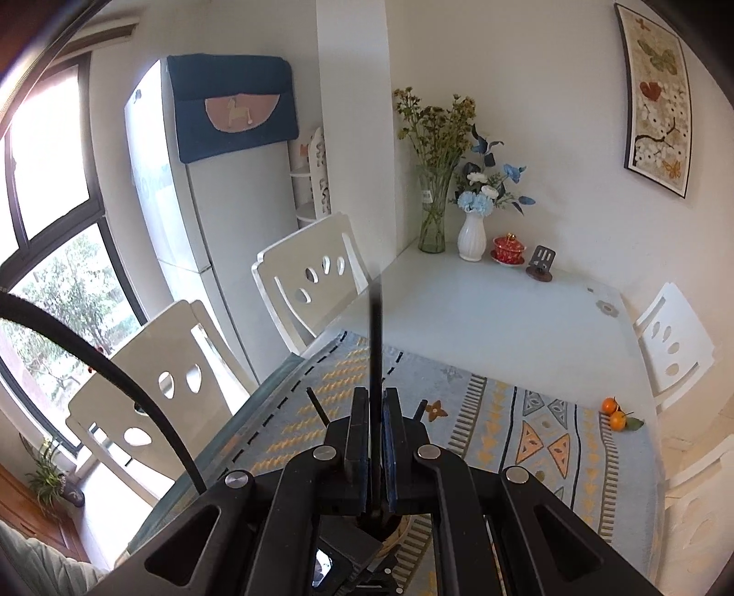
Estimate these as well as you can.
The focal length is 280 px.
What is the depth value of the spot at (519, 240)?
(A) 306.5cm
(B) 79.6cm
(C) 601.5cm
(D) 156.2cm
(B) 79.6cm
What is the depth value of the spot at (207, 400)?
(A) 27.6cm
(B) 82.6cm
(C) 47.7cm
(C) 47.7cm
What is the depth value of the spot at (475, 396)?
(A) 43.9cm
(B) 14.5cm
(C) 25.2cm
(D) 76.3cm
(A) 43.9cm
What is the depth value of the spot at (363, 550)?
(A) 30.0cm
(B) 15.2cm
(B) 15.2cm
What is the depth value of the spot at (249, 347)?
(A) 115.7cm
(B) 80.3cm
(A) 115.7cm
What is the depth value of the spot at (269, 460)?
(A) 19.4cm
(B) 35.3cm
(B) 35.3cm
